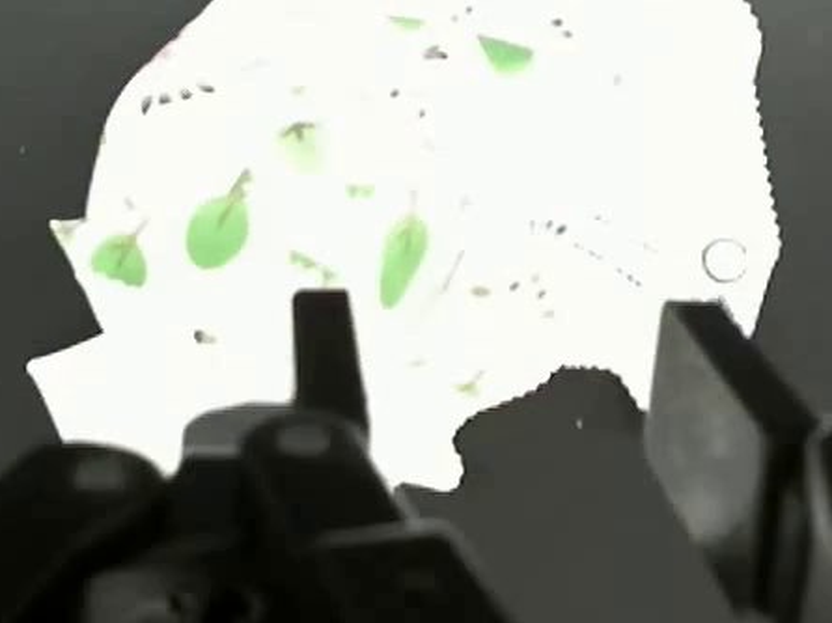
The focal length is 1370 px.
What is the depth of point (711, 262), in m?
0.313
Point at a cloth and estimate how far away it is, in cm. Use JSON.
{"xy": [554, 148], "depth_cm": 30.9}
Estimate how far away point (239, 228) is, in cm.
31.5
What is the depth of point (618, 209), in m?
0.311
